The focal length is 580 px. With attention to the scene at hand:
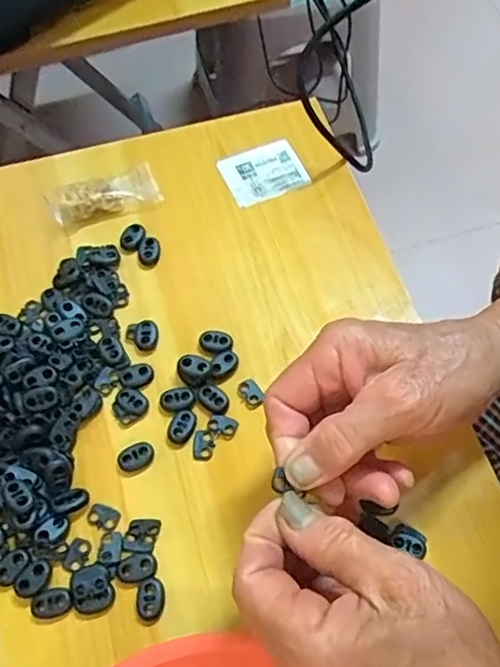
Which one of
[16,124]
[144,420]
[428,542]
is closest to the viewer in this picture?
[428,542]

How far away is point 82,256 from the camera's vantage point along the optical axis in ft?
1.393

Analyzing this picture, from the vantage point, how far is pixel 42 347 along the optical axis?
0.381m

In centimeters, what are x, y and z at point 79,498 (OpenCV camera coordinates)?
(-9.8, 9.6, 33.2)

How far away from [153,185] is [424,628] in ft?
1.155

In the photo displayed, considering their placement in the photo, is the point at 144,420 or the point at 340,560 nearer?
the point at 340,560

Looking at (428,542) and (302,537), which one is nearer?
(302,537)

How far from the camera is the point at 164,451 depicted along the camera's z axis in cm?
35.1

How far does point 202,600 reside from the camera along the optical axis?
308 mm

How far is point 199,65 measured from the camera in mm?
1231

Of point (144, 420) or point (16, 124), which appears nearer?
point (144, 420)

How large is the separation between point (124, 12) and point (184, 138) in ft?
0.511

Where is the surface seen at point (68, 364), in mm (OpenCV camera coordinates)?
(-114, 21, 371)

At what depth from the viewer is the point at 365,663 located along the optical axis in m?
0.199

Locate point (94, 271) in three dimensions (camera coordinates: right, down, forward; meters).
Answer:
(-0.107, -0.041, 0.411)

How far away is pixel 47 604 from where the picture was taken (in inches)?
12.15

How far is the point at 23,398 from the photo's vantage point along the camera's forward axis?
0.356 metres

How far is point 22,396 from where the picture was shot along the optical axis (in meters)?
0.357

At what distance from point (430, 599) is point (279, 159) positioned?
13.58 inches

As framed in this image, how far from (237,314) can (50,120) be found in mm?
922

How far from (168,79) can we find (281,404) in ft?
3.390

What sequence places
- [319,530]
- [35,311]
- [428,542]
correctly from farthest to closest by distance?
[35,311]
[428,542]
[319,530]

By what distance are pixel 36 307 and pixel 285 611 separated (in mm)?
273
